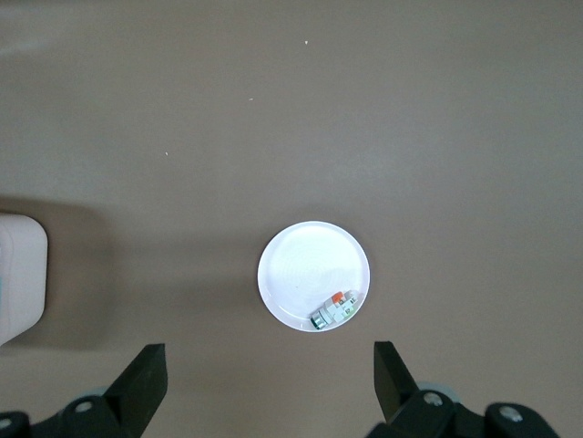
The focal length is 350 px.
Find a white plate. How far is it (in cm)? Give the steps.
Location: (312, 260)
Opposite edges: (258, 276), (369, 276)
Span in the image = 369 - 258 = 111 px
Physical span ≈ 18.4 cm
Depth = focal length × physical span / span in the image = 350 × 18.4 / 111 = 58.0 cm
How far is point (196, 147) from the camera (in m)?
0.59
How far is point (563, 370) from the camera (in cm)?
59.9
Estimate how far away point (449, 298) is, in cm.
59.5
